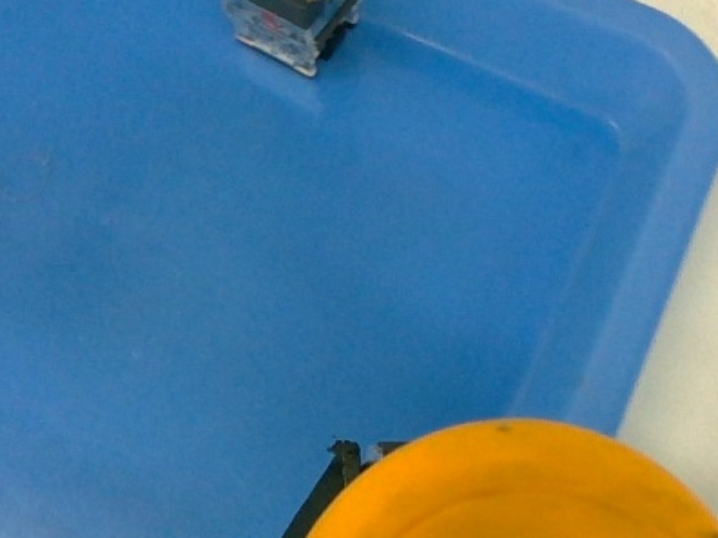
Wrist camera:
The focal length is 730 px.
Operator: Tell me: point x=510, y=33 or point x=347, y=526, which is nearer the camera?
Robot: It looks like point x=347, y=526 is nearer.
Operator: Tell me: point x=329, y=480 or point x=544, y=245, which is nearer the camera?
Robot: It looks like point x=329, y=480 is nearer.
Operator: Tell me: point x=622, y=397 or point x=174, y=105, which is nearer the camera?
Robot: It looks like point x=622, y=397 is nearer.
